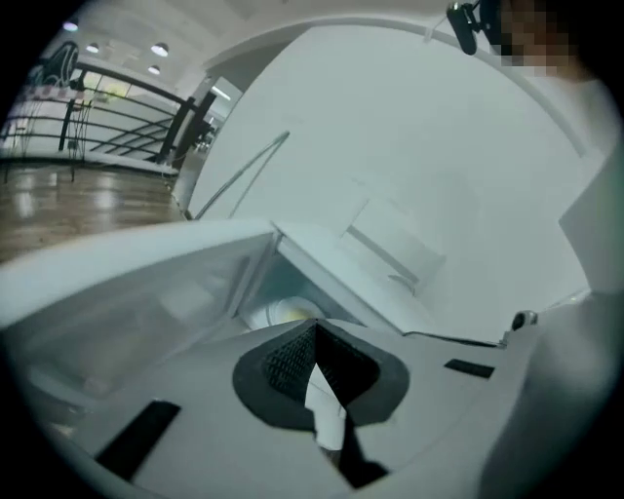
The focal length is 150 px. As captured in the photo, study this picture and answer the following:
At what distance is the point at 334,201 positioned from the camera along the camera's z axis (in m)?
0.560

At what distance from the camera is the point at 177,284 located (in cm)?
9.9

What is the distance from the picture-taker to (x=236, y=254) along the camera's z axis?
163 millimetres

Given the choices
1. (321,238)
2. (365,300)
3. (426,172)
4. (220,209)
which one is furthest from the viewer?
(220,209)

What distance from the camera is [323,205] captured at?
1.907 feet

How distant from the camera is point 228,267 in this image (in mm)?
168

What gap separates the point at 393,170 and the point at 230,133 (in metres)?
1.077

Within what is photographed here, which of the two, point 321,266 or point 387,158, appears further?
point 387,158

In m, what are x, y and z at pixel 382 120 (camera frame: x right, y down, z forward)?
(0.280, -0.520, 0.452)

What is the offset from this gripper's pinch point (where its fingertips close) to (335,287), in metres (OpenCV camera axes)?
(0.025, 0.005, 0.099)

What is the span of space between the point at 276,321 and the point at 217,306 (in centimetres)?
15.0

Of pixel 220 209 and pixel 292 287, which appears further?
pixel 220 209

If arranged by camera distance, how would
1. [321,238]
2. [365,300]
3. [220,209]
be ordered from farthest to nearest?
[220,209], [321,238], [365,300]

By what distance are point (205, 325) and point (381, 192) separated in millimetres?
619

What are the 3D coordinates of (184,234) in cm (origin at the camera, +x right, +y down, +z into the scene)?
(-10.2, -1.1, 9.5)

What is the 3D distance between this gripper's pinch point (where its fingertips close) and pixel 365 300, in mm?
108

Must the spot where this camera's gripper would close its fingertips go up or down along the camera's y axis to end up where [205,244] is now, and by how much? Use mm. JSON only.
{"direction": "up", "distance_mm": 57}

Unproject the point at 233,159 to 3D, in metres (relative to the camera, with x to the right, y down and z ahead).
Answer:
(-0.507, -0.566, 0.784)

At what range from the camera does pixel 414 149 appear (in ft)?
1.384

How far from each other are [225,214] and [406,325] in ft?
3.270

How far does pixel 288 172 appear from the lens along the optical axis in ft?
2.086

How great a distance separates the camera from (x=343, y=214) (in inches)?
21.61

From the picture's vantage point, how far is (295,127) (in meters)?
0.604

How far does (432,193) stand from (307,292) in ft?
1.828

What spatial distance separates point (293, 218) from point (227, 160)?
68.2cm

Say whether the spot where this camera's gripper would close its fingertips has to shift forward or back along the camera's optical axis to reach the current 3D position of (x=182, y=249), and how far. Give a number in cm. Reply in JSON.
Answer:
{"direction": "back", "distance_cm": 2.4}
